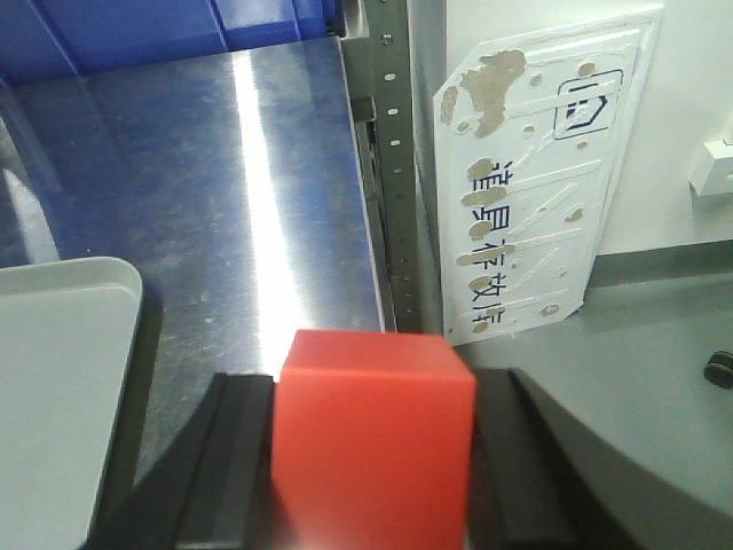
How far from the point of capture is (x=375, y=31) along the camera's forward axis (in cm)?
64.8

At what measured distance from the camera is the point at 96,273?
0.335 m

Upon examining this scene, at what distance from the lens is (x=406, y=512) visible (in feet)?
0.304

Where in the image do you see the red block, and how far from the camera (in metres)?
(372, 435), 0.091 metres

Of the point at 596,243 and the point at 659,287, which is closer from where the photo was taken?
the point at 596,243

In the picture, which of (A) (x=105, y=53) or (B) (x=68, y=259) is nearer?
(B) (x=68, y=259)

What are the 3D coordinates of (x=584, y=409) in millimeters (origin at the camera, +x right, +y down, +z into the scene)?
(412, 290, 1069)

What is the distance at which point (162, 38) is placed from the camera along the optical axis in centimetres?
50.6

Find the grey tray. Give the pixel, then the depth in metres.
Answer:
[57,345], 0.316 metres

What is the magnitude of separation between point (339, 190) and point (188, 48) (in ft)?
0.795

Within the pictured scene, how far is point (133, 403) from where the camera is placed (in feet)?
0.962

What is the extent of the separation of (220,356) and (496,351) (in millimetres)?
945

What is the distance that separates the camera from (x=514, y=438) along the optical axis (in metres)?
0.092

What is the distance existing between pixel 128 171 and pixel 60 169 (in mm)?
56

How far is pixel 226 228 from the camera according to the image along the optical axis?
1.207 feet

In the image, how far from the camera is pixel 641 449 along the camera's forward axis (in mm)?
1006

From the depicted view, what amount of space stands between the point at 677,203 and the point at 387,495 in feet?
3.634

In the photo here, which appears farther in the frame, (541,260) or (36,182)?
(541,260)

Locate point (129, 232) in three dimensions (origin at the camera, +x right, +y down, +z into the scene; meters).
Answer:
(-0.153, -0.015, 0.376)
